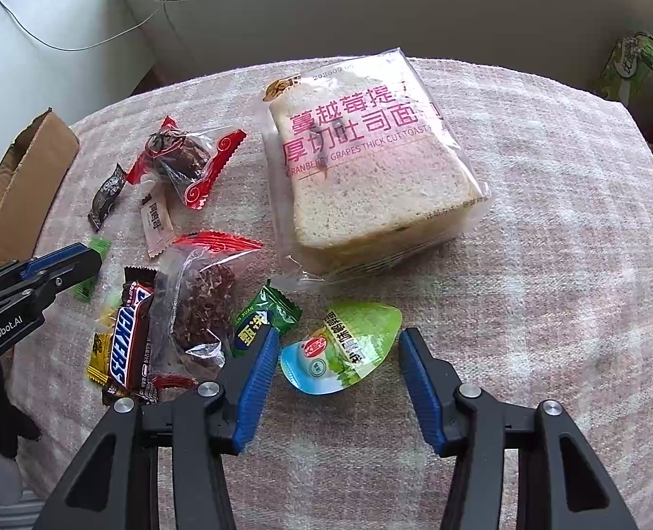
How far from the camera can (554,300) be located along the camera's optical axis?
0.115 metres

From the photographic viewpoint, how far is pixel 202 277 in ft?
0.388

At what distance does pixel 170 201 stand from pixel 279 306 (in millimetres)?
104

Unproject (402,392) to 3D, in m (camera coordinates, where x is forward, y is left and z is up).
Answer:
(0.113, -0.032, -0.054)

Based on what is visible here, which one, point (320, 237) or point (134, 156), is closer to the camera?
point (320, 237)

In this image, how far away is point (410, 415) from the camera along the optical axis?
109mm

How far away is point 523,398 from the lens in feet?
0.332

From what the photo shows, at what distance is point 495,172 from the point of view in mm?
145

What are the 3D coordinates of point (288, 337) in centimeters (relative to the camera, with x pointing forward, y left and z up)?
(13.0, 1.7, -3.3)

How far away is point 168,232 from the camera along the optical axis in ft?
0.517

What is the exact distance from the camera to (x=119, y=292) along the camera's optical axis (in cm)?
14.4

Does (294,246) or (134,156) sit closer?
(294,246)

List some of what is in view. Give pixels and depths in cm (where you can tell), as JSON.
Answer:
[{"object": "bagged toast loaf", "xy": [372, 167], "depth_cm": 11.5}, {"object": "green-lidded jelly cup", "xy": [343, 351], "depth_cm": 10.2}, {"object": "dark green candy", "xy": [264, 320]}]

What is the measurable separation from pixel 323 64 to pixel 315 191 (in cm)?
15.3

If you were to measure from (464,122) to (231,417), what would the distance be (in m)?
0.197

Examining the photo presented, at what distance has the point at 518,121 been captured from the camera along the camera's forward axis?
15.6cm

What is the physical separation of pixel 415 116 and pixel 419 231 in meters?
0.051

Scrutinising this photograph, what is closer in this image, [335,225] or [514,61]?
[335,225]
